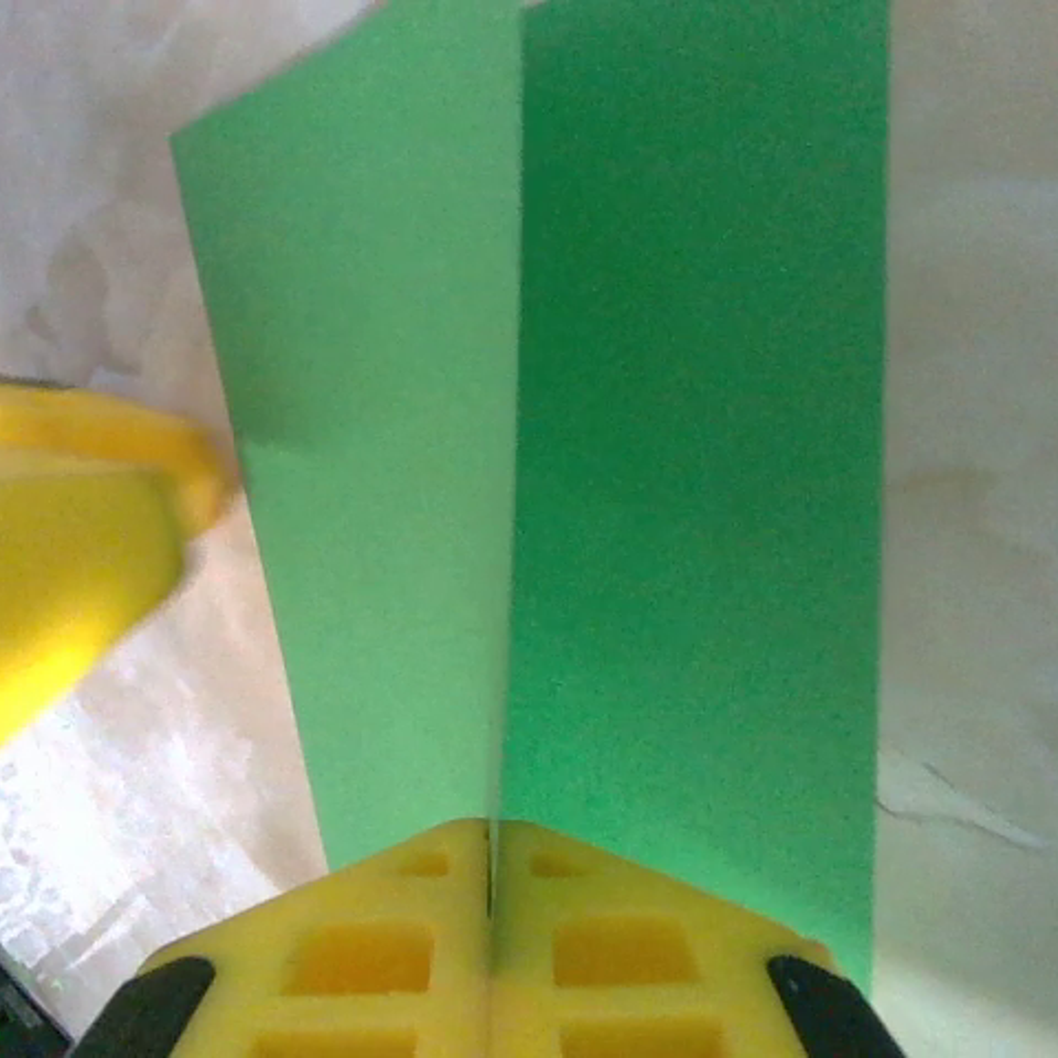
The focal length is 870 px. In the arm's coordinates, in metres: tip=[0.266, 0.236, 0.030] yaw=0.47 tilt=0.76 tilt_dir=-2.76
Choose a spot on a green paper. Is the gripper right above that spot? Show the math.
Green paper: pixel (693, 717)
Spot straight below the gripper: (591, 783)
Gap right in the picture ≈ 0.012 m
Gap up in the picture ≈ 0.014 m
Picture right, in the arm's axes = (cos(yaw), sin(yaw)) = (cos(0.47), sin(0.47)) = (0.892, 0.453)
Picture up, in the arm's axes = (-sin(yaw), cos(yaw)) = (-0.453, 0.892)
Move = gap right × picture right + gap up × picture up = 0.012 × (0.892, 0.453) + 0.014 × (-0.453, 0.892) = (0.004, 0.018) m
Target = tip + move = (0.266, 0.236) + (0.004, 0.018) = (0.270, 0.254) m
Length of the move = √(0.004² + 0.018²) = 0.018 m
Lined up (within 0.02 m)? 0.018 < 0.02, so yes
